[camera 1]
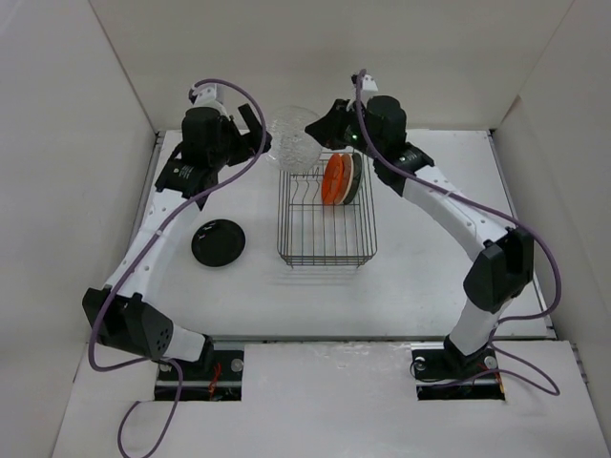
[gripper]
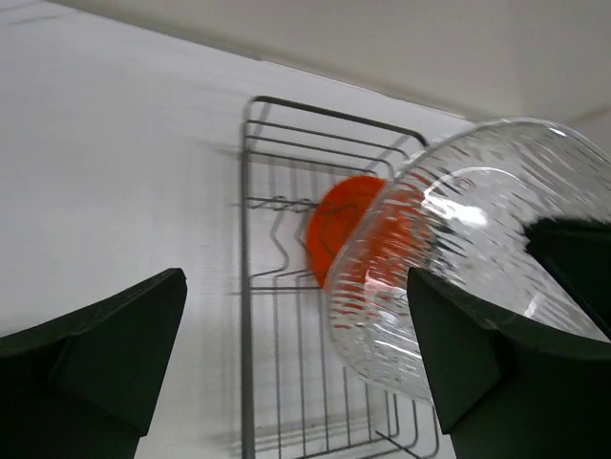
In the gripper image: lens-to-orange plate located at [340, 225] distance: 46.2 cm
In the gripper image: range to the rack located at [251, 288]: 45.2 cm
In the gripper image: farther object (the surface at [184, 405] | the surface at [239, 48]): The surface at [239, 48]
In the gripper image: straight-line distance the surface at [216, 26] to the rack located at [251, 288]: 34.2 cm
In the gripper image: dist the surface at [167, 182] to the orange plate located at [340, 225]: 21.1 cm
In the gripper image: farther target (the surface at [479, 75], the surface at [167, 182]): The surface at [479, 75]
